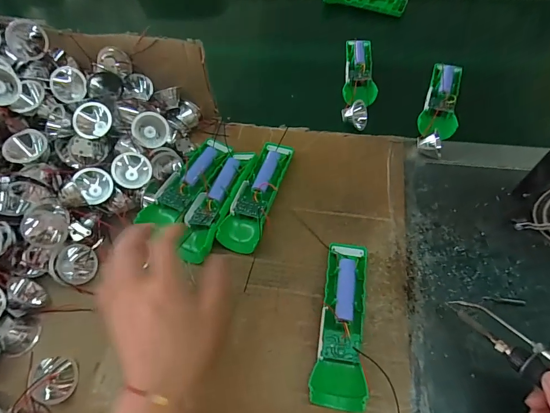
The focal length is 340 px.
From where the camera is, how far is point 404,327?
35.5 cm

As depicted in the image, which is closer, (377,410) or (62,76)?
(377,410)

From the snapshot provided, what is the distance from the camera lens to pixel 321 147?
45.4 cm

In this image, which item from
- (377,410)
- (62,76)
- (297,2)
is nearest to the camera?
(377,410)

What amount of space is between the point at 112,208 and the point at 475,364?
42.1 centimetres

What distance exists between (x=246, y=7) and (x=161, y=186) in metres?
0.55

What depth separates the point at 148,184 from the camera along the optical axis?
40.8 cm

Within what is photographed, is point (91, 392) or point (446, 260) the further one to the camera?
point (446, 260)

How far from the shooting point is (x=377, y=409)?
315mm

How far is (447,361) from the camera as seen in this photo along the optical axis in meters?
0.34

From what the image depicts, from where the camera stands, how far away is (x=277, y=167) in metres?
0.43

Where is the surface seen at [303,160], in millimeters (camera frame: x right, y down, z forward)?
(37, -61, 450)

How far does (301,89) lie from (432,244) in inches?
21.18

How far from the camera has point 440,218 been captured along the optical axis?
1.347ft

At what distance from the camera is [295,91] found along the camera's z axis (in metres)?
0.82

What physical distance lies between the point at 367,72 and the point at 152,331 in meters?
0.44

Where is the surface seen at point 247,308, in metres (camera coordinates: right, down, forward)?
(-0.029, 0.109, 0.366)

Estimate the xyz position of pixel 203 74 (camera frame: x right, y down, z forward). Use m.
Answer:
(-0.090, -0.167, 0.432)

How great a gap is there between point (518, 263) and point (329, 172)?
238mm

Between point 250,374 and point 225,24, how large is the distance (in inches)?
29.12

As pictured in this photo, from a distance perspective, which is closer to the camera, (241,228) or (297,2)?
(241,228)

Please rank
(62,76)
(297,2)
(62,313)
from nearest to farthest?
(62,313) → (62,76) → (297,2)

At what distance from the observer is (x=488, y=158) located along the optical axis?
0.44m
